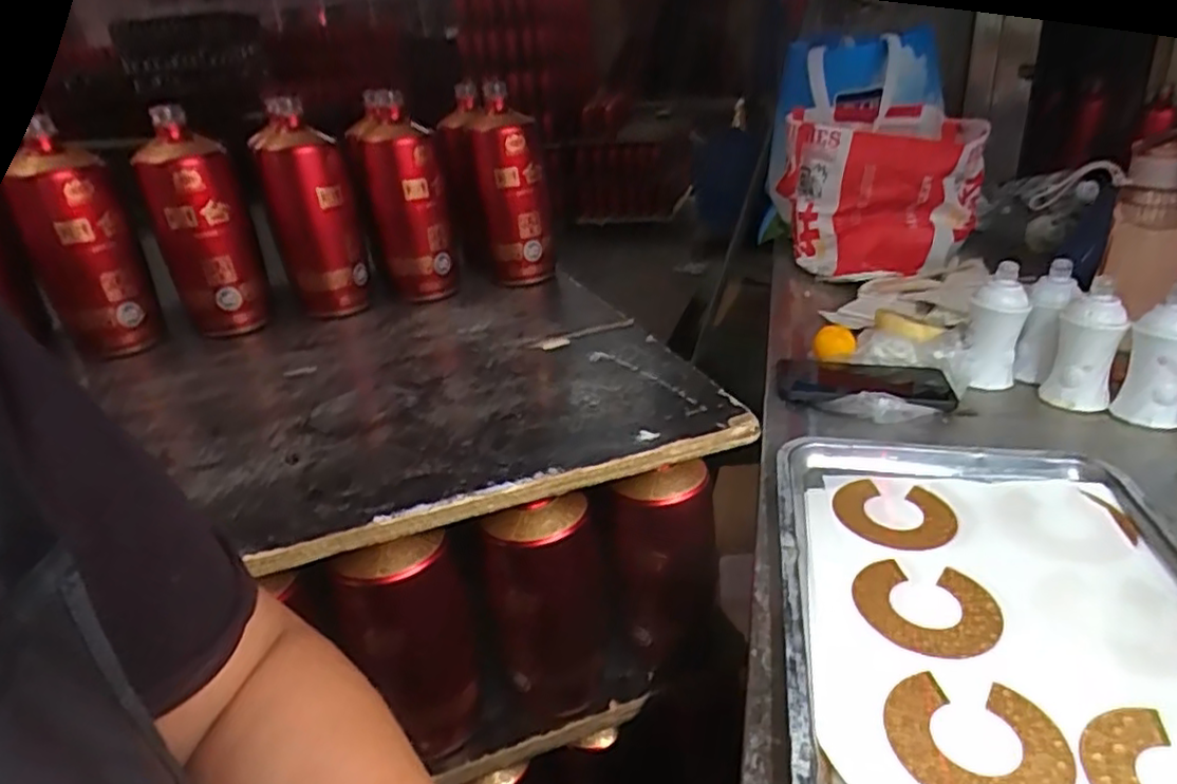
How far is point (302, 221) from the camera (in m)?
0.706
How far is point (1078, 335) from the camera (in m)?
0.641
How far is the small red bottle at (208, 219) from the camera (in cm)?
70.8
